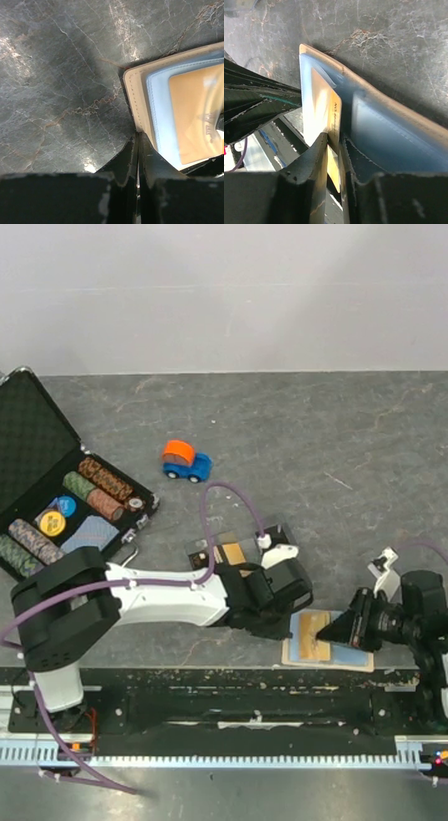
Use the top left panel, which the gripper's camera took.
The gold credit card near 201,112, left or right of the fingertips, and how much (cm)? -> It comes to 4.5 cm right.
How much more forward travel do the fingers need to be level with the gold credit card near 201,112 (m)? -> About 0.012 m, forward only.
